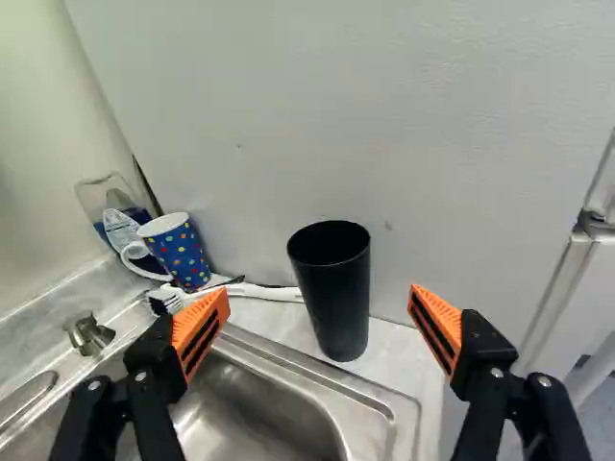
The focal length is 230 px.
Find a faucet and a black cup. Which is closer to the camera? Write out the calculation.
Faucet: at (88, 336), depth ≈ 36.2 cm
Black cup: at (328, 250), depth ≈ 28.7 cm
Comparison: 28.7 < 36.2
Answer: black cup
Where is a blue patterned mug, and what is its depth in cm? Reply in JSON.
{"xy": [169, 235], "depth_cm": 39.8}
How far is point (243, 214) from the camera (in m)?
0.374
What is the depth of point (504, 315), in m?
0.256
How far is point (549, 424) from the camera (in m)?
0.082
